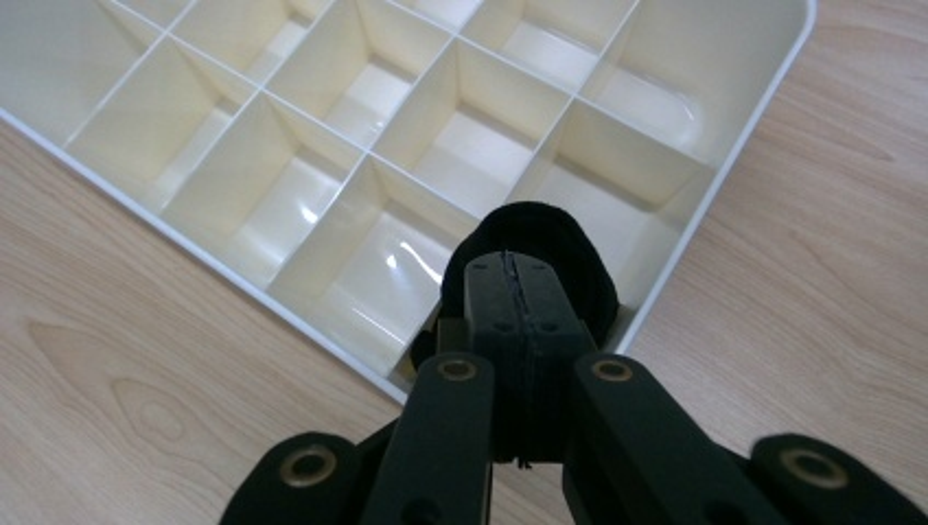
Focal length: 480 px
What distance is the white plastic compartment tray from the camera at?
Approximately 241 mm
